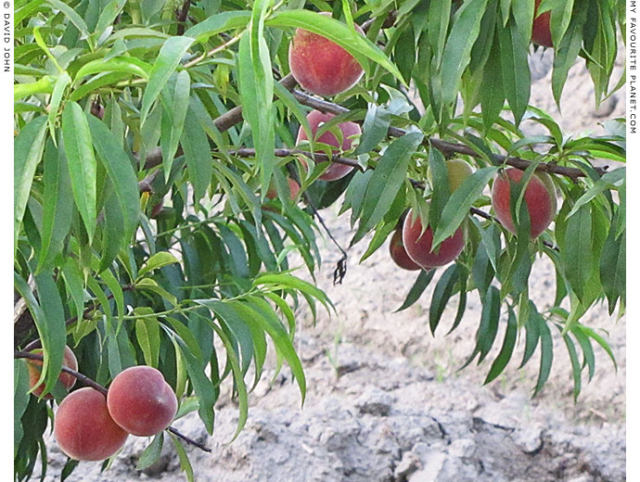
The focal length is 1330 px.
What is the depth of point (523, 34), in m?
1.118
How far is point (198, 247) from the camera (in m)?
1.796
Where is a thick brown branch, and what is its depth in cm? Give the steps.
Location: (448, 145)
Opposite edges: (292, 93), (601, 173)
Apparent size = √((601 - 292)² + (173 - 93)²) = 319 px
Actual size ≈ 31.4 cm
Depth = focal length × actual size / apparent size = 1330 × 31.4 / 319 = 130.9 cm
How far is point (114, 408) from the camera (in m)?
1.357
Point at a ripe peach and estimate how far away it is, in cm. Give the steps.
Location: (322, 63)
Opposite edges: (291, 43), (354, 84)
Apparent size = √((354 - 291)² + (84 - 43)²) = 75 px
Actual size ≈ 6.7 cm
Depth = focal length × actual size / apparent size = 1330 × 6.7 / 75 = 118.8 cm
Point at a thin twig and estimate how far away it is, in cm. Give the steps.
Location: (104, 392)
Opposite edges: (15, 351), (210, 450)
Apparent size = √((210 - 15)² + (450 - 351)²) = 219 px
Actual size ≈ 22.4 cm
Depth = focal length × actual size / apparent size = 1330 × 22.4 / 219 = 136.0 cm
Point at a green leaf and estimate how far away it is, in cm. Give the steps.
Location: (81, 162)
Opposite edges: (70, 101), (90, 240)
Apparent size = √((90 - 70)² + (240 - 101)²) = 140 px
Actual size ≈ 10.4 cm
Depth = focal length × actual size / apparent size = 1330 × 10.4 / 140 = 98.8 cm
